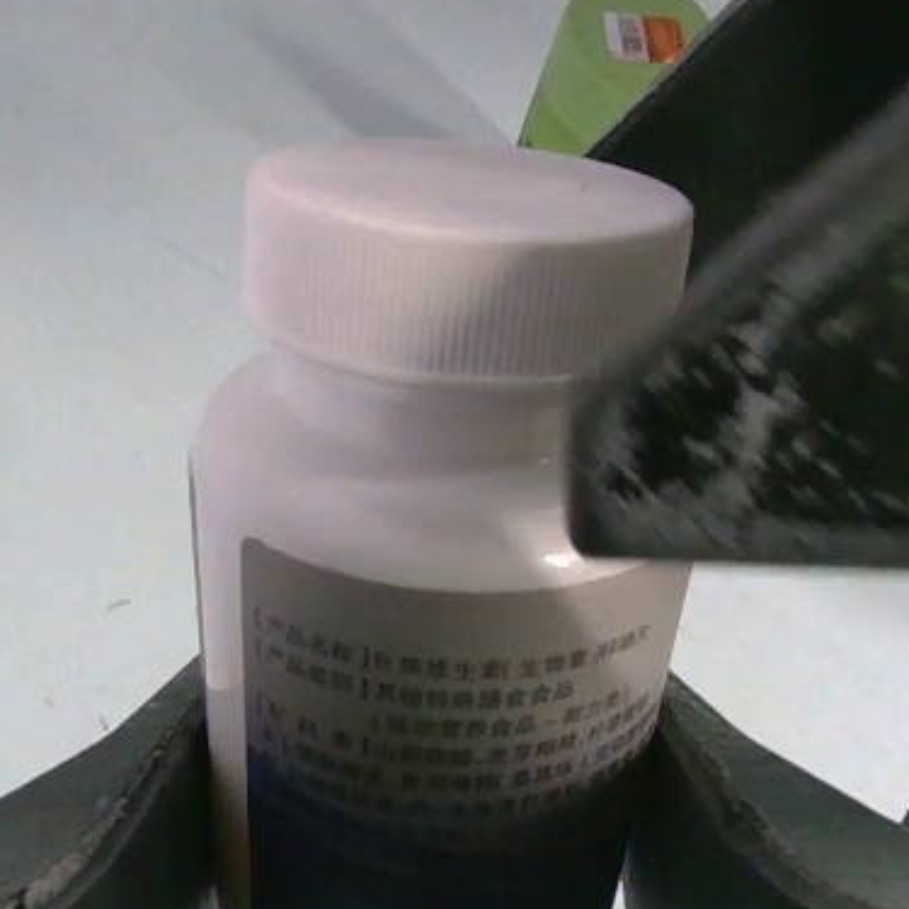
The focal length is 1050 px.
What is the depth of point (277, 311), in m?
0.085
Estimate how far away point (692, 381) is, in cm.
6.3
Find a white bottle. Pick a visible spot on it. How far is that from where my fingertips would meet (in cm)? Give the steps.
Where the fingertips would meet: at (436, 682), depth ≈ 14.9 cm
White bottle: at (444, 476), depth ≈ 8.5 cm
Ahead = object depth − fingertip depth = 8.5 − 14.9 = -6.4 cm
Right of the fingertips ≈ 0.1 cm
Down from the fingertips ≈ -2.5 cm
Total distance = √(ahead² + right² + down²) = √((-6.4)² + 0.1² + (-2.5)²) = 6.9 cm
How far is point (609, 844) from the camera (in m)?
0.110
